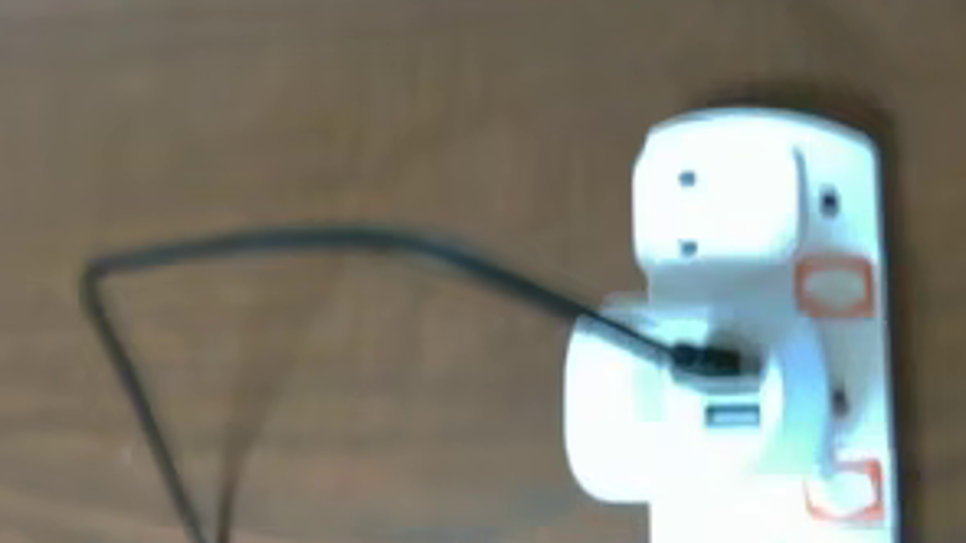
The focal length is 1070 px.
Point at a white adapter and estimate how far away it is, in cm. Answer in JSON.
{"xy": [751, 456], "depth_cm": 26.0}
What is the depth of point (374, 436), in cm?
35.2
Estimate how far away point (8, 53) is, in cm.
42.5
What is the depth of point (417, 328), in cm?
35.3
